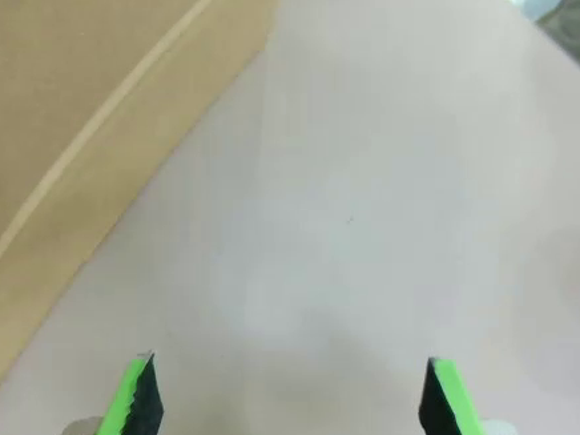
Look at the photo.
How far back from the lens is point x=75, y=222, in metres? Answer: 0.191
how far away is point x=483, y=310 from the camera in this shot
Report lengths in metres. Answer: 0.277
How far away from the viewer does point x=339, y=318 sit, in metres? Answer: 0.262
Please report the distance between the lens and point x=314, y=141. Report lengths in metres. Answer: 0.279
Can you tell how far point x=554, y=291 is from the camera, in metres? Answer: 0.288
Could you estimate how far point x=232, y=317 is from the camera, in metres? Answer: 0.253
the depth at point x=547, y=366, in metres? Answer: 0.278
